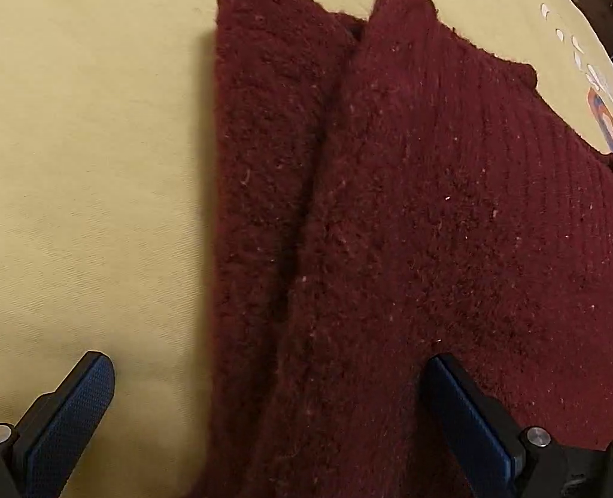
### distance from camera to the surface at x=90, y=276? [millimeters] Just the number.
78

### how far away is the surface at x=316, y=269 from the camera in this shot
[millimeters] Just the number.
93

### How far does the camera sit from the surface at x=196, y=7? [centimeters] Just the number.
10.9

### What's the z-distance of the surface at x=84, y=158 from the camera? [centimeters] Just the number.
8.4

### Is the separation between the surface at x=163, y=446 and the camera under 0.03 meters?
no

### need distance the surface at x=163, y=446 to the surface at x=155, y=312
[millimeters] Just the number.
34

